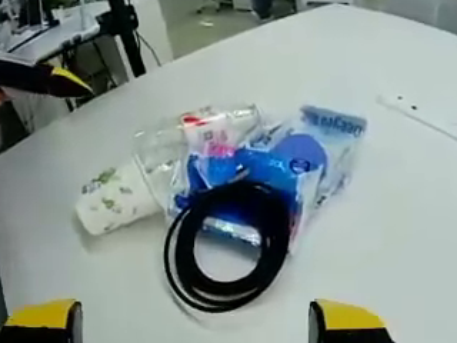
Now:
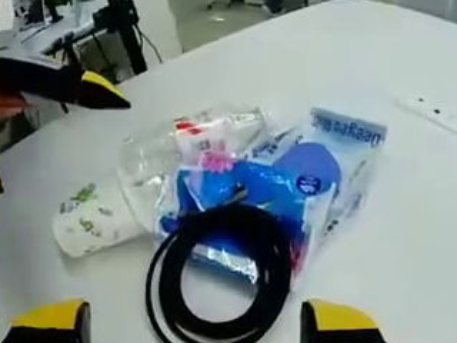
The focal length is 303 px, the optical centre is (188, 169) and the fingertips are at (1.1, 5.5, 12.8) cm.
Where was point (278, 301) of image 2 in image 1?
[279, 261]
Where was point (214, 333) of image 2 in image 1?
[224, 291]
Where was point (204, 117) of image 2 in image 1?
[208, 112]
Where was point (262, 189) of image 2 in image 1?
[260, 170]
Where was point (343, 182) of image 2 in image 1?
[329, 166]
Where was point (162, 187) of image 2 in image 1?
[173, 171]
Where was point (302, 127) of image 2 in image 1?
[292, 122]
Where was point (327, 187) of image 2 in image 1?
[316, 168]
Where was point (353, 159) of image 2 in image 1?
[338, 147]
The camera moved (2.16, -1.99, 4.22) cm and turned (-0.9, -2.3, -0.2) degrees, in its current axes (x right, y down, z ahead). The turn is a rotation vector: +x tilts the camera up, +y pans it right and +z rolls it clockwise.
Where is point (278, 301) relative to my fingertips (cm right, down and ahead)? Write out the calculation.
Match in image 1: (279, 261)
Lens distortion: too large to triangulate
Depth: about 18.2 cm
Right of the camera: about 6.1 cm
Down from the camera: about 8.8 cm
From the fingertips = (right, down, depth) - fingertips = (6.1, 8.8, 18.2) - (1.1, 5.5, 12.8) = (5.0, 3.3, 5.4) cm
Is that point where the fingertips would close? no
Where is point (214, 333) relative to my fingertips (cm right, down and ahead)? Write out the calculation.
Match in image 1: (224, 291)
Lens distortion: too large to triangulate
Depth: about 19.2 cm
Right of the camera: about 1.9 cm
Down from the camera: about 11.7 cm
From the fingertips = (right, down, depth) - fingertips = (1.9, 11.7, 19.2) - (1.1, 5.5, 12.8) = (0.8, 6.2, 6.4) cm
Is that point where the fingertips would close? no
